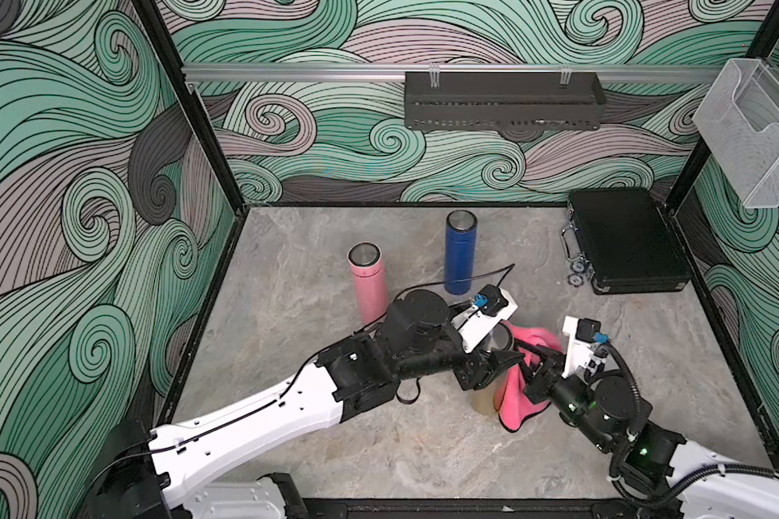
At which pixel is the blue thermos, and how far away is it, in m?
(459, 224), 0.901 m
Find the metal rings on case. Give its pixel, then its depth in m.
(572, 245), 1.146 m
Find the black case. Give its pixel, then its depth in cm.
(609, 223), 115.3 cm
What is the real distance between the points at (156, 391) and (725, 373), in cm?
115.5
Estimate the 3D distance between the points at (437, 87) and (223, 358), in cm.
72.3
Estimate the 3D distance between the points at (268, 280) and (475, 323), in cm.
66.1
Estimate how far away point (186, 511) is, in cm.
47.3
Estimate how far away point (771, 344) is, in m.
0.92
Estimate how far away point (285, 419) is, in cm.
47.1
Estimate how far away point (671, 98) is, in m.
1.04
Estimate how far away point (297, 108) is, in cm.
106.8
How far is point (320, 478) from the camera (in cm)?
80.6
